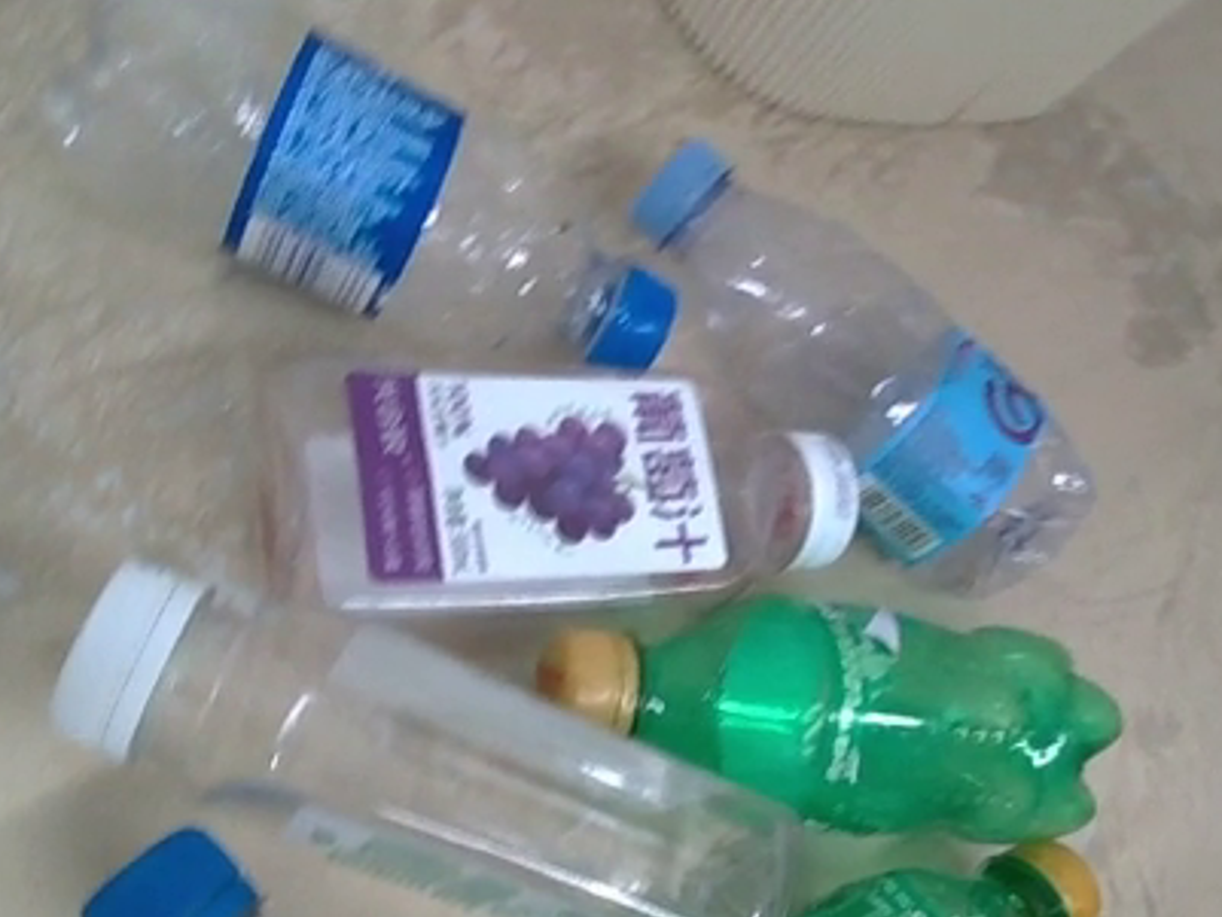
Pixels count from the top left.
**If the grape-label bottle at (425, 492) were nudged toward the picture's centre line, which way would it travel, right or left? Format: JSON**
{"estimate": "right"}

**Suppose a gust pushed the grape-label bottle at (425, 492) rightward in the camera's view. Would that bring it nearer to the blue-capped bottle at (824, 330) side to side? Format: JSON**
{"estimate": "yes"}

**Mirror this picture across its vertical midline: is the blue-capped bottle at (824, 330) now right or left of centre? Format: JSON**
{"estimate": "left"}

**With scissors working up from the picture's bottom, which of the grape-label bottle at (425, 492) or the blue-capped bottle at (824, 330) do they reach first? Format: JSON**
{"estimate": "the grape-label bottle"}

